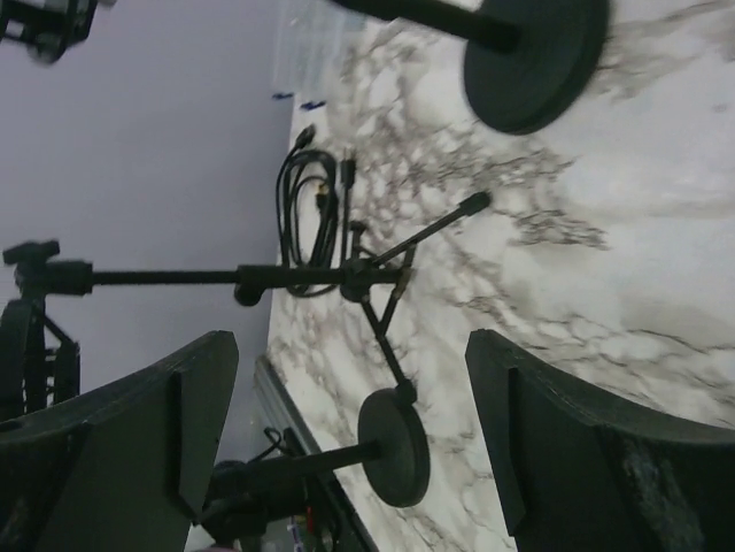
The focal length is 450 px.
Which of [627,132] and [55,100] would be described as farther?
[55,100]

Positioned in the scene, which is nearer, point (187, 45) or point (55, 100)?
point (55, 100)

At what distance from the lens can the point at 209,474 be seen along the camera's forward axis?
0.120 m

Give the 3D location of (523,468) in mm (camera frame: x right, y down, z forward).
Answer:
(33, 41, 97)

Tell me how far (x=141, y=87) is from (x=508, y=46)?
0.544 meters

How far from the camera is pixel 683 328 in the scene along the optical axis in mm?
216

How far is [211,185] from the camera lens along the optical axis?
709mm

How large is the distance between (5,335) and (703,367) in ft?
1.164

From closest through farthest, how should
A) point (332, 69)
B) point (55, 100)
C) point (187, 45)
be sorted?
point (332, 69) < point (55, 100) < point (187, 45)

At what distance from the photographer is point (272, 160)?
73.7 cm

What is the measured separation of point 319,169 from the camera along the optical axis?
1.938 ft

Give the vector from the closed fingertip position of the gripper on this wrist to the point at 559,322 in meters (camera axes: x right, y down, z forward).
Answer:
(0.123, 0.008, 0.129)

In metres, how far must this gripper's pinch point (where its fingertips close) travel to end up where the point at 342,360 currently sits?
0.401

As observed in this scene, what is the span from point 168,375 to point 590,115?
0.260m

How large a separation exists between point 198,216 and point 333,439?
0.406 metres

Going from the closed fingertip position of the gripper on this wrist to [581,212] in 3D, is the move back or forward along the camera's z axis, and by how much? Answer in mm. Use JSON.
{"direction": "forward", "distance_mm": 115}

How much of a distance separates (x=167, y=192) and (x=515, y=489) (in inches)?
27.49

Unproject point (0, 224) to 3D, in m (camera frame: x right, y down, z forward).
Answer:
(-0.502, -0.073, 0.604)

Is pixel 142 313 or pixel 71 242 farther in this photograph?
pixel 142 313

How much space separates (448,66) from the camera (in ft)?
1.203

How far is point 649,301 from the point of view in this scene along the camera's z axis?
23.0 cm

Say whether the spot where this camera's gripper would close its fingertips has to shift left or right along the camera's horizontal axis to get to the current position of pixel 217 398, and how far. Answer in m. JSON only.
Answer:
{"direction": "left", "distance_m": 0.037}

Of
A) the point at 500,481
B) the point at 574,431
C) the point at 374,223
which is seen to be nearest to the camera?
the point at 574,431

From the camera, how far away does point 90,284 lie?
28.0cm

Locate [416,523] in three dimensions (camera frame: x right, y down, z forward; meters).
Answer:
(0.042, 0.226, 0.413)

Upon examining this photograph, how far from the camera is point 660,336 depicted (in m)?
0.225

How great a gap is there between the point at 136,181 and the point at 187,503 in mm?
660
